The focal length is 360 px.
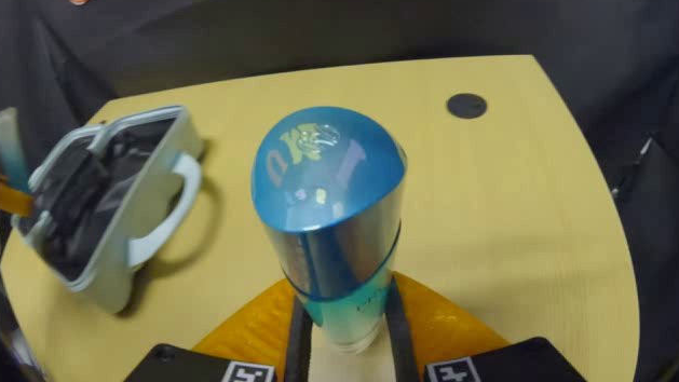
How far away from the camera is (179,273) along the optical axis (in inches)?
14.56

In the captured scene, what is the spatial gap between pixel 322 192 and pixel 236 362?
0.064m

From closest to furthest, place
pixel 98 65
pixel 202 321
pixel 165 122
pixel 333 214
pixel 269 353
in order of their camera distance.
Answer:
pixel 333 214 < pixel 269 353 < pixel 202 321 < pixel 165 122 < pixel 98 65

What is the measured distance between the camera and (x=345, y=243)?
7.8cm

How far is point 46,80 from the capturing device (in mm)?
784

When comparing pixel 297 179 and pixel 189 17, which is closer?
pixel 297 179

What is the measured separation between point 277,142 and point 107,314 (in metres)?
0.425

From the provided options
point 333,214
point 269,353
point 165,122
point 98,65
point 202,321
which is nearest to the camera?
point 333,214

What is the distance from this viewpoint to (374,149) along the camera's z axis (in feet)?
0.256

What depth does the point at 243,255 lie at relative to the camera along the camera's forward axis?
372 millimetres

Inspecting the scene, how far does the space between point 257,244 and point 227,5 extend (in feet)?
1.707

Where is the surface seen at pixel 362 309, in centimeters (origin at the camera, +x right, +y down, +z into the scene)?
(0.8, 4.5, 11.3)

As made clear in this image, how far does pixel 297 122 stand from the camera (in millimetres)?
83

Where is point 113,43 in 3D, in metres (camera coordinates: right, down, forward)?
(-0.561, -0.391, 0.673)

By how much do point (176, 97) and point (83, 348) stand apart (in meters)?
0.620

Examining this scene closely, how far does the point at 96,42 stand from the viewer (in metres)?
0.676

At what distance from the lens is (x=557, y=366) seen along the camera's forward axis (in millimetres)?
73

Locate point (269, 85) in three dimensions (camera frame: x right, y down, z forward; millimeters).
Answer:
(-133, -224, 635)

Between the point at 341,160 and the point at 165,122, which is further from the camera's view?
the point at 165,122

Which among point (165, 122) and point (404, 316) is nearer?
point (404, 316)

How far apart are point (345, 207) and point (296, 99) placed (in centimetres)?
54.1

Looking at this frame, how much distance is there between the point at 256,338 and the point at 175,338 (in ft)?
0.910

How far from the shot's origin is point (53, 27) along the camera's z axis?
2.106ft
